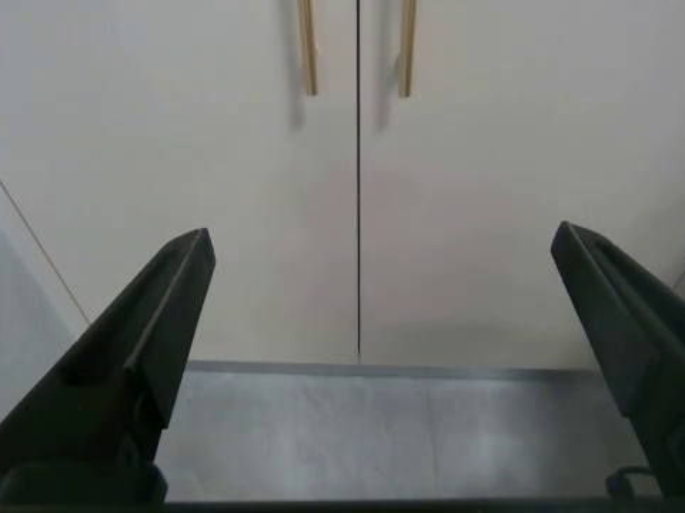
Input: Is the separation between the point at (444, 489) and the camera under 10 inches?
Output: no
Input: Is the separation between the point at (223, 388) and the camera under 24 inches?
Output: no
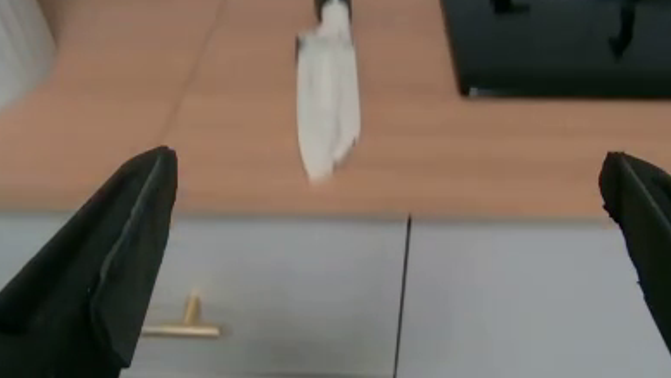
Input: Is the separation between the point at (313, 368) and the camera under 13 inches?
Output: no
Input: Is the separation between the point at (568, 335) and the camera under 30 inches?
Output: yes
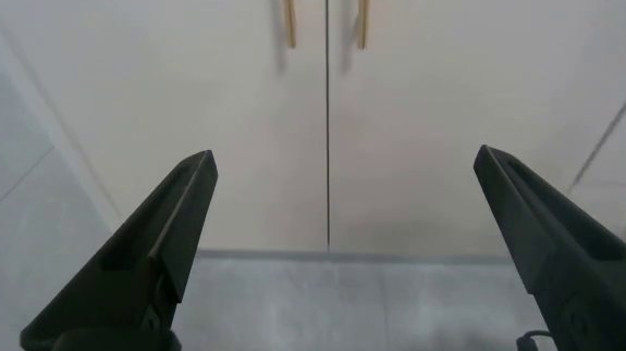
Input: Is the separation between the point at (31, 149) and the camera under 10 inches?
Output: no
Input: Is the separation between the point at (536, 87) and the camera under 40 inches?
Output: yes
